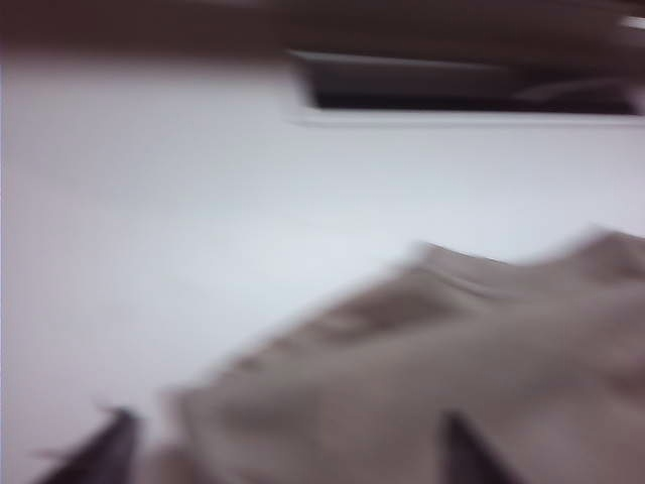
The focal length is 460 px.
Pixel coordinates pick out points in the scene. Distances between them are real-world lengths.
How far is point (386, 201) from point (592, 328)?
15.8cm

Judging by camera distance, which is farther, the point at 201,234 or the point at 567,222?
the point at 567,222

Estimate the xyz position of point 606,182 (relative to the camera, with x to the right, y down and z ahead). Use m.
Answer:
(0.234, -0.052, 0.391)

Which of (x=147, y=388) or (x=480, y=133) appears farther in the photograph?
(x=480, y=133)

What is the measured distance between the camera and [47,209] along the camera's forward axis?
0.228 m

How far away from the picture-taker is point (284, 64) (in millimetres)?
332

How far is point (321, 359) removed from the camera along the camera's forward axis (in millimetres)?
219

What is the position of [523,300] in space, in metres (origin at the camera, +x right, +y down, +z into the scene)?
(0.122, 0.037, 0.291)

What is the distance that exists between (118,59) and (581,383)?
1.140 feet

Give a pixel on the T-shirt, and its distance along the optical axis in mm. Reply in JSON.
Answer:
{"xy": [454, 374], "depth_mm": 245}

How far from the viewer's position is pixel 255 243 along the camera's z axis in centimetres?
25.6

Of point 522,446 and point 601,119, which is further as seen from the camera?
point 601,119

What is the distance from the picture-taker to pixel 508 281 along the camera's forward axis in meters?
0.296

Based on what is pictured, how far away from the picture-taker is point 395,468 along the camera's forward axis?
0.680ft

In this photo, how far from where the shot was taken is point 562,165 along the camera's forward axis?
38.2 cm

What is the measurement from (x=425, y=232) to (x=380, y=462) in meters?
0.147

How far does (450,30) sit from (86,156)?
13.08 inches

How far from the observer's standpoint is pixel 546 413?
0.861ft
